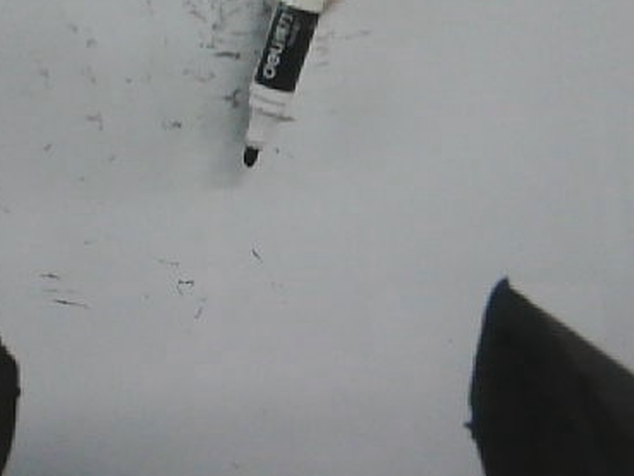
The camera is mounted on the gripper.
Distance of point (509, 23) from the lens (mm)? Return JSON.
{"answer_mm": 289}
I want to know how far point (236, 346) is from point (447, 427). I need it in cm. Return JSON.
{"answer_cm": 9.5}
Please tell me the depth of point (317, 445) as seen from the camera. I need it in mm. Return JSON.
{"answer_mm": 367}
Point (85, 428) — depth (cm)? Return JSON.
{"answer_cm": 35.7}
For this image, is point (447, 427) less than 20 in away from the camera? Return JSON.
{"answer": true}
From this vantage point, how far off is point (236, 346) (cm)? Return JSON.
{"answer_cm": 34.2}
